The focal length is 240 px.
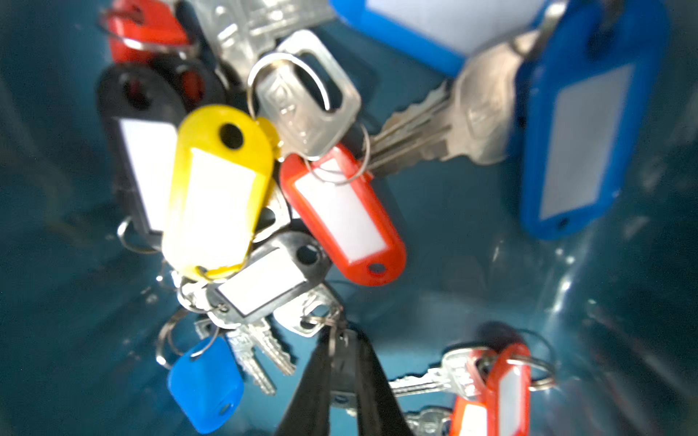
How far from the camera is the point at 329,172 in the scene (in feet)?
0.20

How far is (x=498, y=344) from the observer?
0.09m

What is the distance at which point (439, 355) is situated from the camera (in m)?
0.09

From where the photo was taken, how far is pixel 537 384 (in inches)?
3.45

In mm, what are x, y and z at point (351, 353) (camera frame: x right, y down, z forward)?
(3, 46, 89)

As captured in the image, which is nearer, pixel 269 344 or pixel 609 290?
pixel 609 290

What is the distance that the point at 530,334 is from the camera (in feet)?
0.27

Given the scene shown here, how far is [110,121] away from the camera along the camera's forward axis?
5.8cm

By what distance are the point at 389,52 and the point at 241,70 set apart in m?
0.03

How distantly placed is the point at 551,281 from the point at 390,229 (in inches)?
1.96

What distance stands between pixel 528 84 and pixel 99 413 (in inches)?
5.40

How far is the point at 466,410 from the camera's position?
0.320 ft

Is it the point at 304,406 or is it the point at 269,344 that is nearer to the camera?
the point at 304,406

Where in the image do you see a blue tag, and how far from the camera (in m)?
(393, 36), 0.050 m

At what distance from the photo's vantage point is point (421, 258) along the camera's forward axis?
0.07 m

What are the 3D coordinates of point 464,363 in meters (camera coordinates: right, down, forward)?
(0.043, 0.049, 0.088)

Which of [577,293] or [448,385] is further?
[448,385]

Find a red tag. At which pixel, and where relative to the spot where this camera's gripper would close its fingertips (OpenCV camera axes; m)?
[509,384], offset (0.054, 0.002, -0.013)
